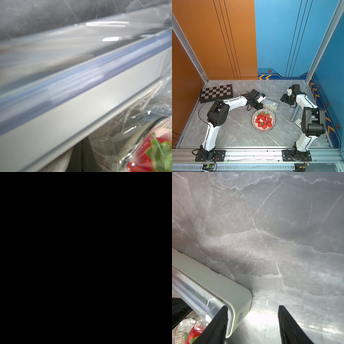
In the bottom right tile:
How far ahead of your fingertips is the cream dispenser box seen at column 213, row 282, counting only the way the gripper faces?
Looks like 3.1 inches.

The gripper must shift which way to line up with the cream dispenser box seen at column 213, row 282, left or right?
My answer: left.

